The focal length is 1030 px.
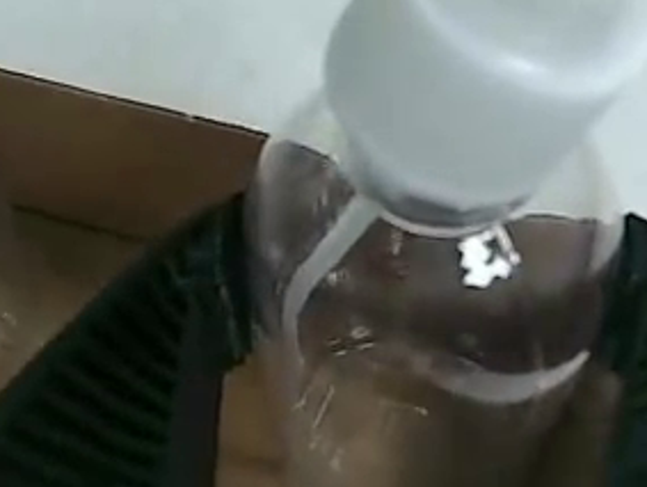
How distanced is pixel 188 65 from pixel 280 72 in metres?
0.020

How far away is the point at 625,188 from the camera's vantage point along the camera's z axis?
218 millimetres

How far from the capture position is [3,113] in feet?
0.563

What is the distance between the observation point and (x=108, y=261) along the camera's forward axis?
0.199 metres

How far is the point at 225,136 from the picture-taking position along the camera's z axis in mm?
158

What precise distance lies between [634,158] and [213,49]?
97 mm

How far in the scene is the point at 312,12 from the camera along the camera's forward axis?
237 millimetres

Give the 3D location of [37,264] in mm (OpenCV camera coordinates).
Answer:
(-53, 4, 200)

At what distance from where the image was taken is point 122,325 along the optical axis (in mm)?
112

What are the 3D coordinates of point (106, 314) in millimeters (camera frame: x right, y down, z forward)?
(-23, 7, 112)

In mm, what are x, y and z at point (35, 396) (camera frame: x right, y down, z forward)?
(-27, 14, 101)

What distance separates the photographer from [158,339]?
112 millimetres

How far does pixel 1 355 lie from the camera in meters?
0.193

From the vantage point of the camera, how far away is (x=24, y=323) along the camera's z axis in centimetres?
19.5
